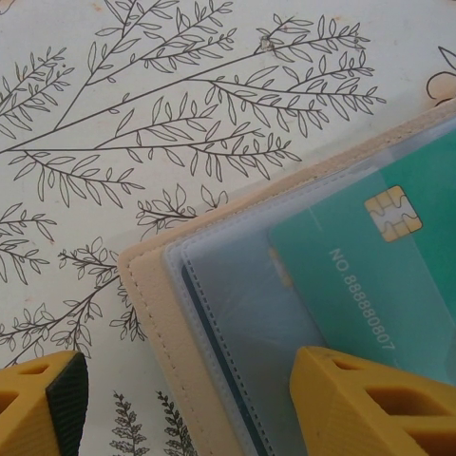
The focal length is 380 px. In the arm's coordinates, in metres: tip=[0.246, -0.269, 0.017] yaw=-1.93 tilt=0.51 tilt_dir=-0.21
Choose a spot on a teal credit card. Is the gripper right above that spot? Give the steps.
Teal credit card: at (396, 266)
Where the gripper would land: (194, 353)
Offset right in the picture ~ 0.048 m
Offset up in the picture ~ 0.025 m
Picture right, in the arm's axes = (cos(yaw), sin(yaw)) = (cos(-1.93), sin(-1.93)) = (-0.352, -0.936)
Picture up, in the arm's axes = (-sin(yaw), cos(yaw)) = (0.936, -0.352)
Move = offset right * picture right + offset up * picture up = 0.048 * (-0.352, -0.936) + 0.025 * (0.936, -0.352) = (0.007, -0.054) m
Target = tip + move = (0.246, -0.269) + (0.007, -0.054) = (0.253, -0.323) m
Length of the move = sqrt(0.007**2 + (-0.054)**2) = 0.054 m
Lined up (within 0.02 m)? 0.054 >= 0.02, so no
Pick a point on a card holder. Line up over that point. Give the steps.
Card holder: at (159, 313)
Where the gripper would land: (194, 353)
Offset right in the picture ~ -0.010 m
Offset up in the picture ~ 0.011 m
Picture right, in the arm's axes = (cos(yaw), sin(yaw)) = (cos(-1.93), sin(-1.93)) = (-0.352, -0.936)
Picture up, in the arm's axes = (-sin(yaw), cos(yaw)) = (0.936, -0.352)
Move = offset right * picture right + offset up * picture up = -0.010 * (-0.352, -0.936) + 0.011 * (0.936, -0.352) = (0.014, 0.005) m
Target = tip + move = (0.246, -0.269) + (0.014, 0.005) = (0.260, -0.264) m
Length of the move = sqrt(0.014**2 + 0.005**2) = 0.015 m
Lined up to begin with (within 0.02 m)? 0.015 < 0.02, so yes
